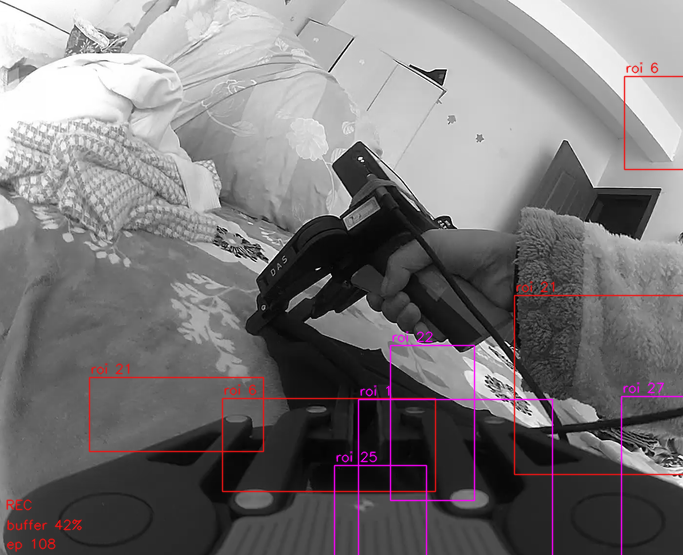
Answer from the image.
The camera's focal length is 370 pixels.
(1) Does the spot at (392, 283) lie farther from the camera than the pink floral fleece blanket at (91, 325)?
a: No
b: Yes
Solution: b
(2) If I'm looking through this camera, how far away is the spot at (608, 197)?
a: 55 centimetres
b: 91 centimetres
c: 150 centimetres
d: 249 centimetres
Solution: d
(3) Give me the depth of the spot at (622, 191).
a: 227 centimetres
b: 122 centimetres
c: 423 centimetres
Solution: a
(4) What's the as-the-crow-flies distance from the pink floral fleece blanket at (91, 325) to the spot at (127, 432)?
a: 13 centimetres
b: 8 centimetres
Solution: b
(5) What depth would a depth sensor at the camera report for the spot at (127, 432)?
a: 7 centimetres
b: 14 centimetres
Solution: b
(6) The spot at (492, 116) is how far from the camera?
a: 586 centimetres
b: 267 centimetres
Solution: b
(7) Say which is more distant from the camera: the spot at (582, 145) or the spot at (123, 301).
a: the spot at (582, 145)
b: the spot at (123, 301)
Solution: a
